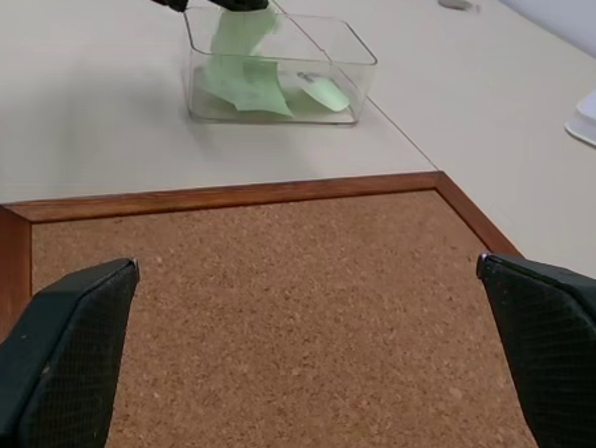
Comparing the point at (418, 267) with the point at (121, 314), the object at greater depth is the point at (418, 267).
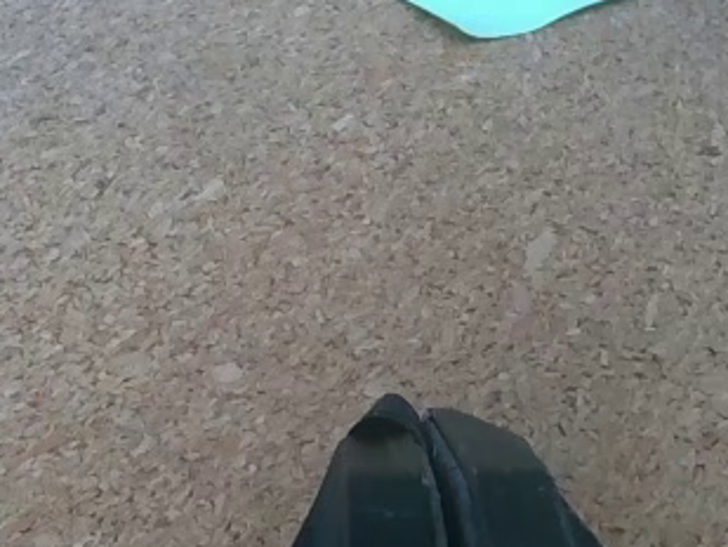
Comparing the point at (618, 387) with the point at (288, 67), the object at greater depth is the point at (288, 67).
